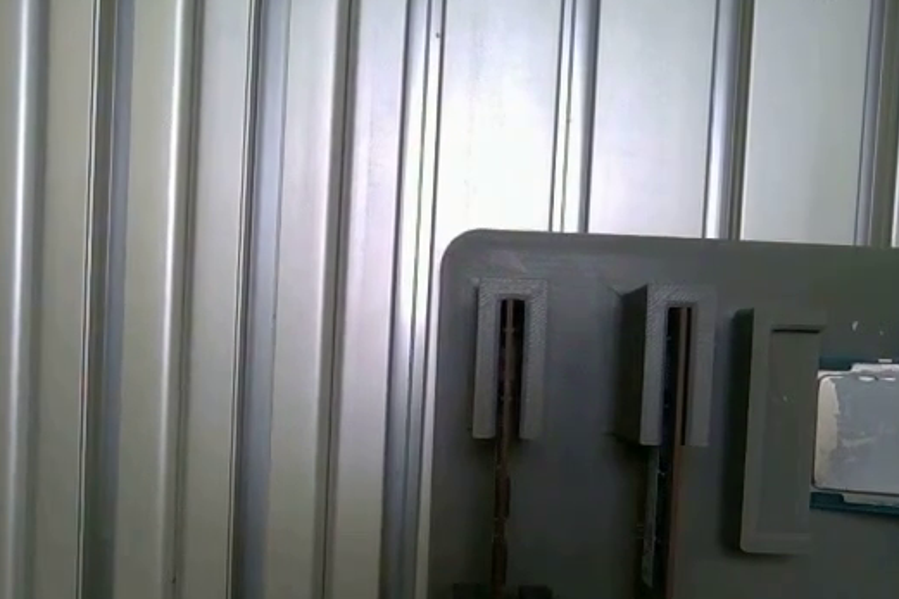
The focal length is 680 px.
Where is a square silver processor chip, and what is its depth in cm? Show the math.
Position in the image: (892, 437)
Opposite edges: (887, 509), (896, 363)
Apparent span = sqrt((896 - 887)**2 + (509 - 363)**2) = 146 px
Actual span ~ 3.5 cm
Depth = focal length * actual span / apparent span = 680 * 3.5 / 146 = 16.3 cm
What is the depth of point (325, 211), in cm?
17.2
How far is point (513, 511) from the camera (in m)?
0.169
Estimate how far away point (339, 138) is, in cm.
17.2
